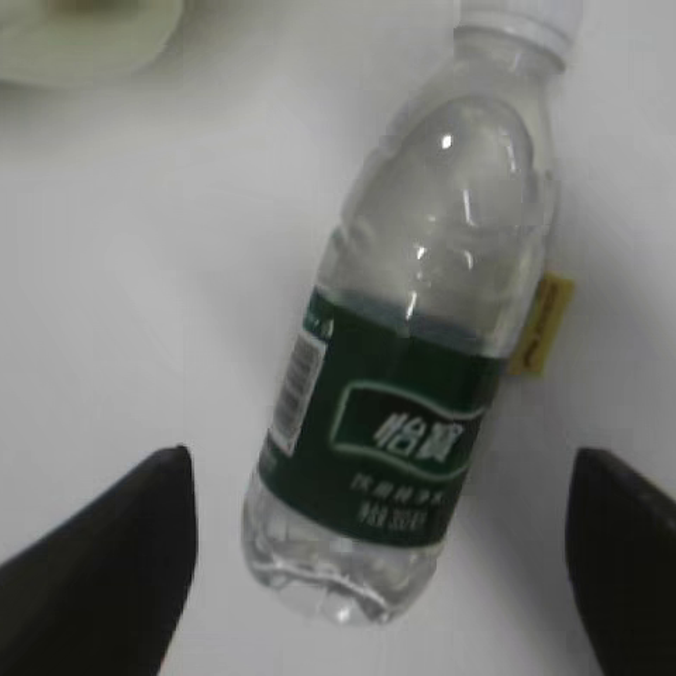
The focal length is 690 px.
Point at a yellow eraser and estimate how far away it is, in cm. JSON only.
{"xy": [555, 289], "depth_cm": 21.4}
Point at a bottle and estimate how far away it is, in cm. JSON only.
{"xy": [434, 261], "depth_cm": 17.4}
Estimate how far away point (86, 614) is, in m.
0.080
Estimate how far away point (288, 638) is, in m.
0.246
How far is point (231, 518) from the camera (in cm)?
24.2
